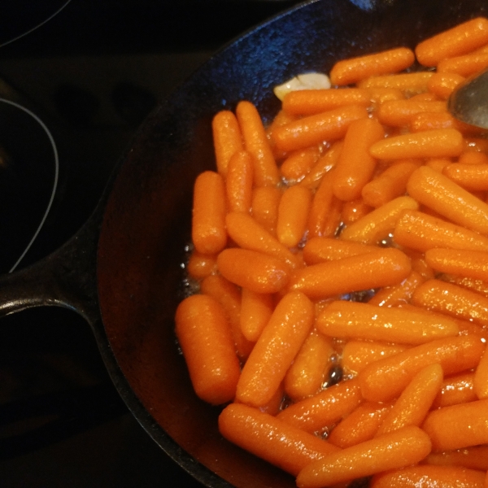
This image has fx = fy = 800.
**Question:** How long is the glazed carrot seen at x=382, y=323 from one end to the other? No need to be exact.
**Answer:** Around 6 cm, longest side.

